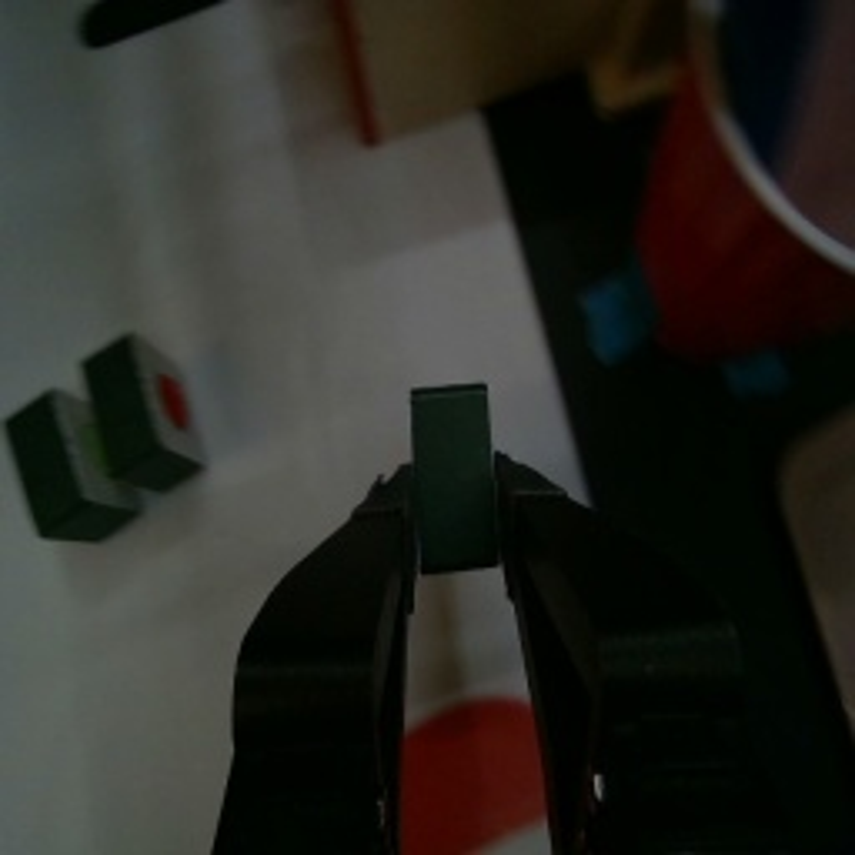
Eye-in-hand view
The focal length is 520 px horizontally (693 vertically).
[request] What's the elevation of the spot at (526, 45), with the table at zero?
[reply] 2.6 cm
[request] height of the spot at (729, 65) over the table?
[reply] 9.7 cm
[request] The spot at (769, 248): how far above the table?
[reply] 8.8 cm
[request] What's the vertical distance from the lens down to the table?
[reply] 21.4 cm
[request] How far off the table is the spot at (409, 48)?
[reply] 4.1 cm
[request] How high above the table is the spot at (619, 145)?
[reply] 0.0 cm
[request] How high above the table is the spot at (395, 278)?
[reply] 0.0 cm
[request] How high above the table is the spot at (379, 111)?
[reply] 1.8 cm
